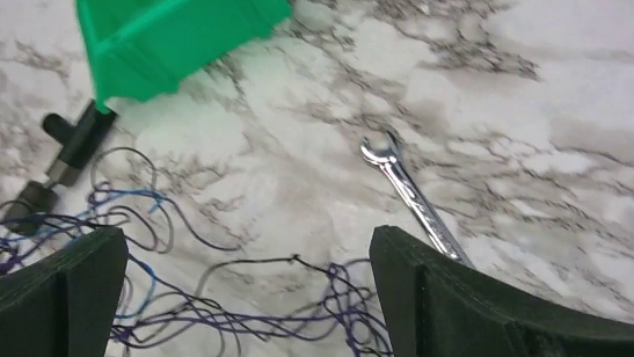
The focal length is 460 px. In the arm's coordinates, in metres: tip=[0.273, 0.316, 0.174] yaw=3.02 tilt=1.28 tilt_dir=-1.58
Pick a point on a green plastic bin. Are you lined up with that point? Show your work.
Green plastic bin: at (155, 27)
Going straight down, the gripper lands at: (347, 296)
Error right in the image: about -0.102 m
Error up in the image: about 0.176 m
Image right, in the arm's axes = (cos(yaw), sin(yaw)) = (cos(3.02), sin(3.02)) = (-0.993, 0.121)
Image up, in the arm's axes = (-sin(yaw), cos(yaw)) = (-0.121, -0.993)
Move = error right * image right + error up * image up = -0.102 * (-0.993, 0.121) + 0.176 * (-0.121, -0.993) = (0.080, -0.187) m
Target = tip + move = (0.273, 0.316) + (0.080, -0.187) = (0.353, 0.129) m
Length of the move = sqrt(0.080^2 + (-0.187)^2) = 0.203 m
Lined up (within 0.02 m)? 0.203 >= 0.02, so no
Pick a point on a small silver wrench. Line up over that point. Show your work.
Small silver wrench: at (385, 158)
Going straight down, the gripper lands at: (347, 296)
Error right in the image: about 0.033 m
Error up in the image: about 0.084 m
Image right, in the arm's axes = (cos(yaw), sin(yaw)) = (cos(3.02), sin(3.02)) = (-0.993, 0.121)
Image up, in the arm's axes = (-sin(yaw), cos(yaw)) = (-0.121, -0.993)
Move = error right * image right + error up * image up = 0.033 * (-0.993, 0.121) + 0.084 * (-0.121, -0.993) = (-0.043, -0.079) m
Target = tip + move = (0.273, 0.316) + (-0.043, -0.079) = (0.230, 0.237) m
Length of the move = sqrt((-0.043)^2 + (-0.079)^2) = 0.090 m
Lined up already (within 0.02 m)? 0.090 >= 0.02, so no
